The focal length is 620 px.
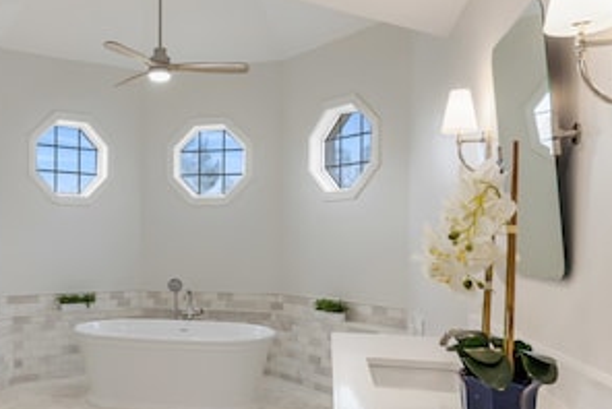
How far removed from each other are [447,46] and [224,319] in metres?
3.32

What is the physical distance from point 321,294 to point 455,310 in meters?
2.25

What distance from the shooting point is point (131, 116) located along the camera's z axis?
6103 millimetres

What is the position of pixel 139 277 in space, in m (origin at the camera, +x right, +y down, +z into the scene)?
(-1.69, 0.75, 6.04)

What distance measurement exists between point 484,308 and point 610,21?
71 centimetres

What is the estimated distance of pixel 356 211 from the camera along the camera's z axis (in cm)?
535

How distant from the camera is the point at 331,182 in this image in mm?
5735

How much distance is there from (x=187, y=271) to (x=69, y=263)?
1.17 metres

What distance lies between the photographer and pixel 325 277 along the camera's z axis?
18.2 ft

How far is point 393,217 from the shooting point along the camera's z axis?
5051 millimetres

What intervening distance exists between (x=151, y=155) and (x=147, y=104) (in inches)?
20.9

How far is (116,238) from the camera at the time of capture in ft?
19.5

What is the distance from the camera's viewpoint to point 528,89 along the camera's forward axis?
2173 millimetres

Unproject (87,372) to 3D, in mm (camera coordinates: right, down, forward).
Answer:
(-1776, 1383, 4735)

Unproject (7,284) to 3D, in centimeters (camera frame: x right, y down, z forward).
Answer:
(-270, 72, 515)

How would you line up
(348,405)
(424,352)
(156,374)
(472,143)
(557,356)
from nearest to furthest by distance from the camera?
(348,405), (557,356), (424,352), (472,143), (156,374)

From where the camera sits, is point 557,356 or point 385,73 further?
point 385,73

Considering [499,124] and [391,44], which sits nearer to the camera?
[499,124]

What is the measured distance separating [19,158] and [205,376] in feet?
8.77

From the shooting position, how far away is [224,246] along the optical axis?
19.8 ft

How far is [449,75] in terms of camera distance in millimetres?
3722

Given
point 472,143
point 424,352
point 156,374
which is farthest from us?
point 156,374

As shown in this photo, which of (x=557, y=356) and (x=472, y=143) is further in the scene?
(x=472, y=143)
